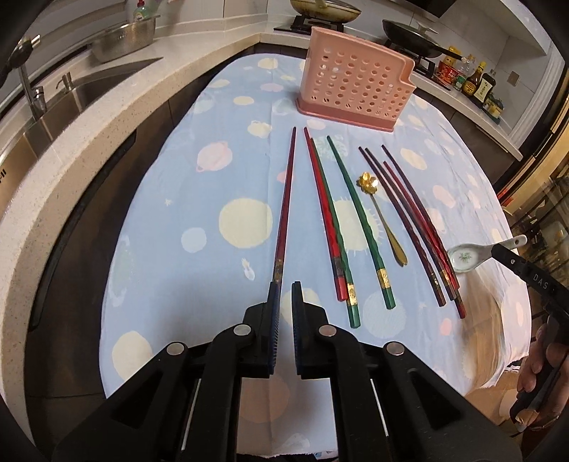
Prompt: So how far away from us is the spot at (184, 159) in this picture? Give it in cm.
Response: Maybe 23.0 centimeters.

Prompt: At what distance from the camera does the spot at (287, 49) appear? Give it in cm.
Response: I'd estimate 56.0 centimeters.

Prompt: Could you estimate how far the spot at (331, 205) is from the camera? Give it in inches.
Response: It's about 8.7 inches away.

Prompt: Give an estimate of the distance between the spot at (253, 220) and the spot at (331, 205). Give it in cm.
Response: That's roughly 8.1 centimeters.

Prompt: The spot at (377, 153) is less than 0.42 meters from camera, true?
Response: yes

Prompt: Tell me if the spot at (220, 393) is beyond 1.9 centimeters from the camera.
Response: yes

